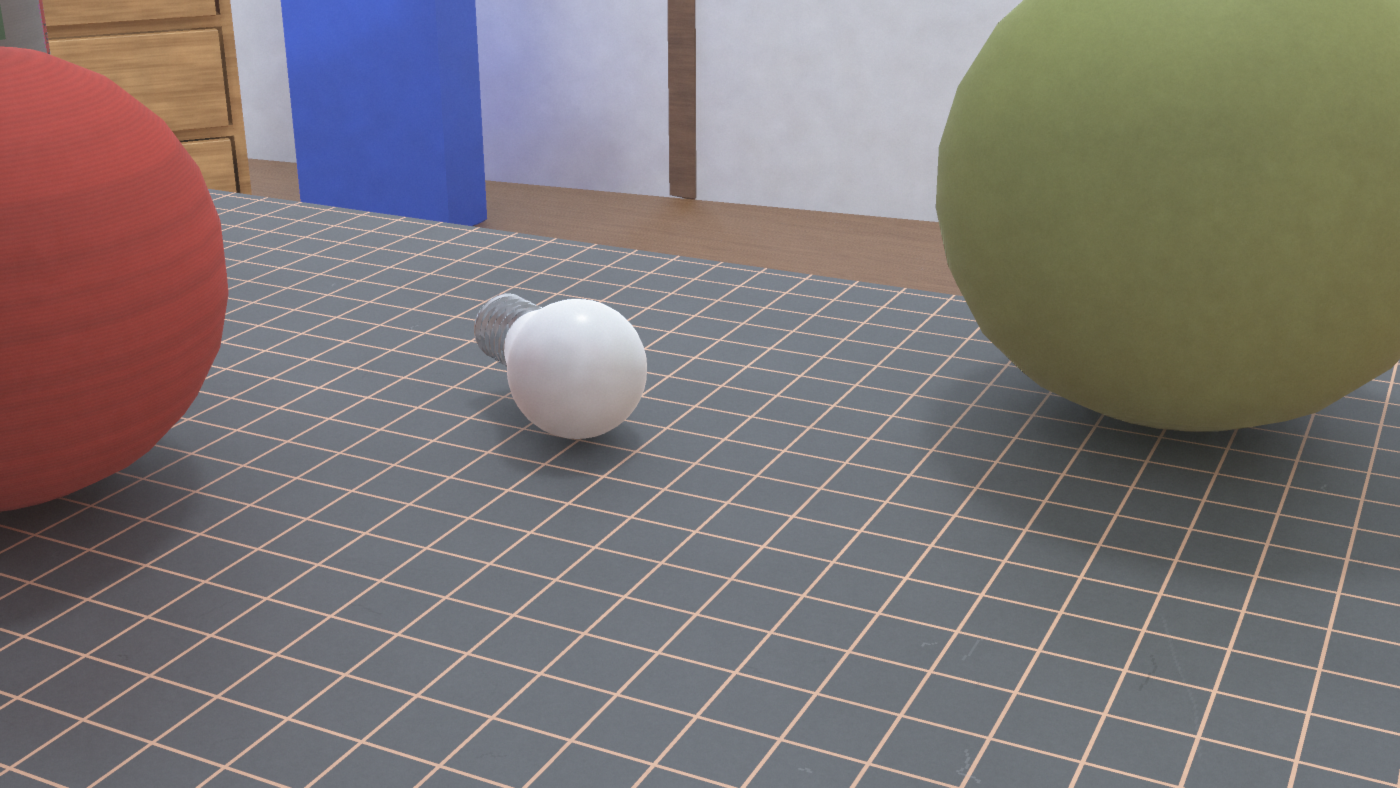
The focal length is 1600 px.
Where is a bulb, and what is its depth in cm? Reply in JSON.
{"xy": [565, 362], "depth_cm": 24.6}
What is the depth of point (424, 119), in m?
2.77
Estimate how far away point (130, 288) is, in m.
0.21
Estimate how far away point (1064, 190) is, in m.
0.23
